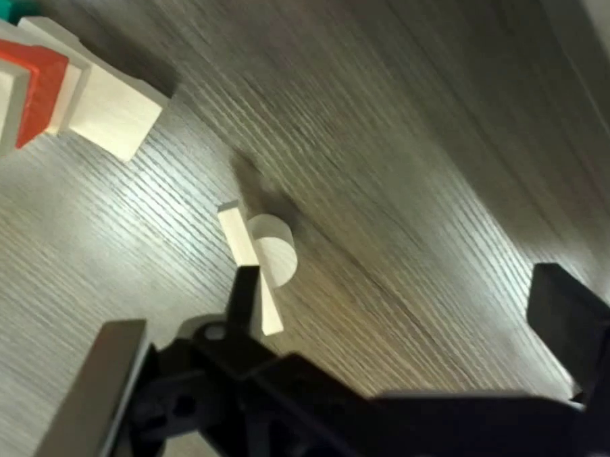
For my depth test, please say which of the surface at column 513, row 262 and the surface at column 161, row 77 is the farther object. -> the surface at column 513, row 262
Please determine whether the surface at column 160, row 64 is closer to the camera than the surface at column 574, row 175. -> yep
Which has the larger distance to the camera, the surface at column 76, row 294 or the strip at pixel column 235, row 233? -> the surface at column 76, row 294
